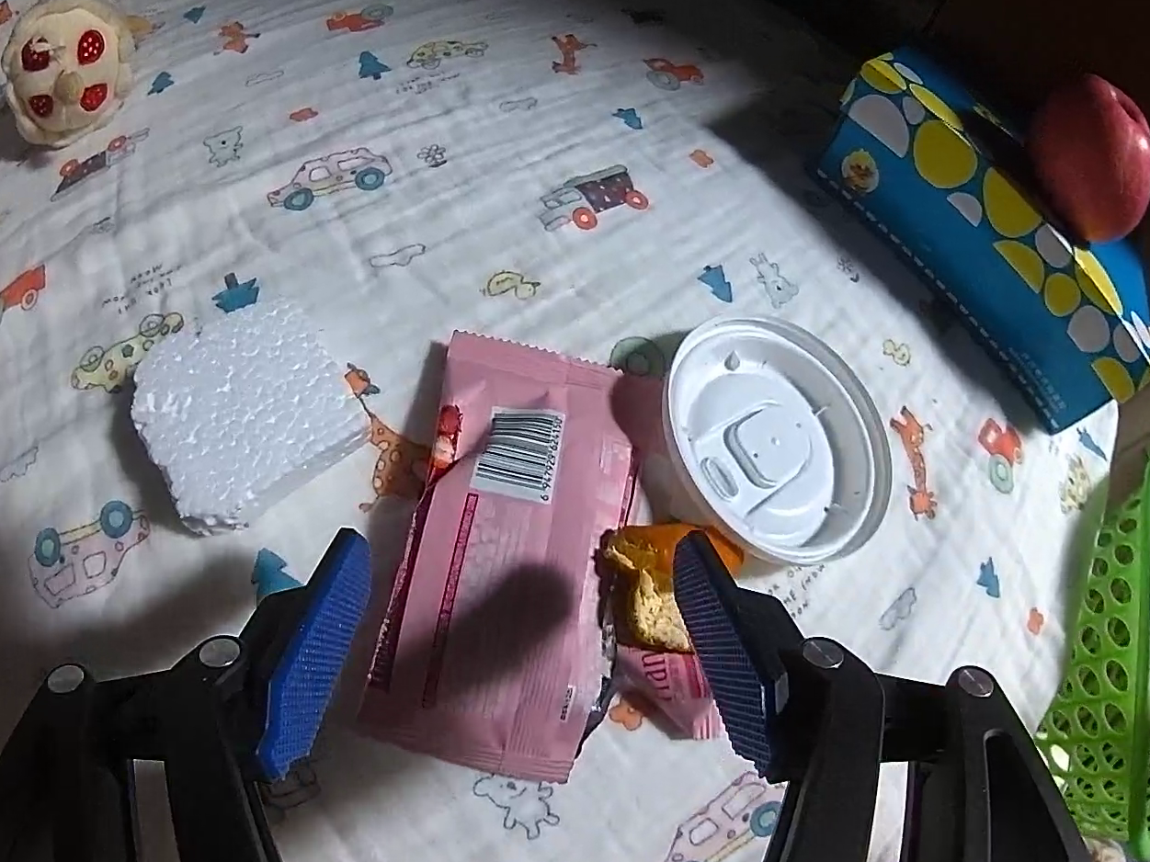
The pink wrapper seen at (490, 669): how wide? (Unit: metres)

I'd put it at 0.052 metres.

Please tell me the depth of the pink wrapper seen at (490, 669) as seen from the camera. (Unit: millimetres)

Roughly 130 millimetres.

